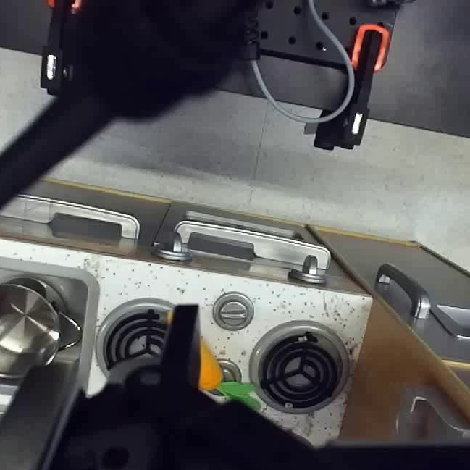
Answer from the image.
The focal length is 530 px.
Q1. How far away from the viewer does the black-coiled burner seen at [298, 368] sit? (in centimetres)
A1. 68.6 cm.

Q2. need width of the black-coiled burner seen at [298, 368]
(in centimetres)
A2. 10.6 cm.

